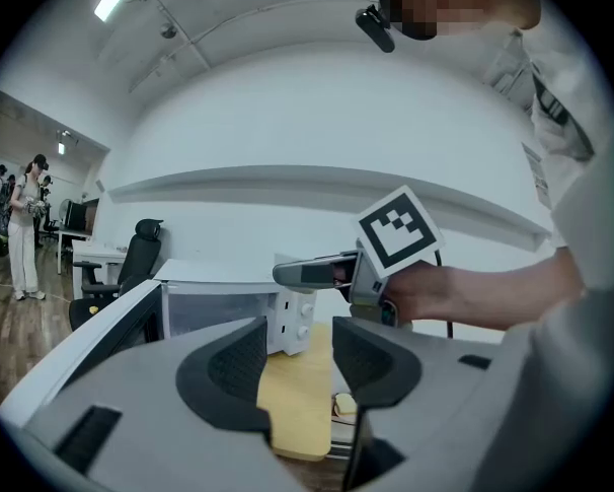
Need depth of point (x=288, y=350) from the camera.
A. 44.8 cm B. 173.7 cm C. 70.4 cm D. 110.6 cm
A.
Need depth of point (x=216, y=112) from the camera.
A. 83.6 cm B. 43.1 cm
A.
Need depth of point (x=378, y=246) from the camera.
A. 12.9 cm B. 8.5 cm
A.
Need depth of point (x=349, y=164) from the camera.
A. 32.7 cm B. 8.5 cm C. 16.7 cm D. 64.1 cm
D.
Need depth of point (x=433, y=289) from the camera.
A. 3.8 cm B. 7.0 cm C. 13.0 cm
C.
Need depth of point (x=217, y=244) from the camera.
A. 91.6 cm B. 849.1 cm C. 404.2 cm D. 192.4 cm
A.
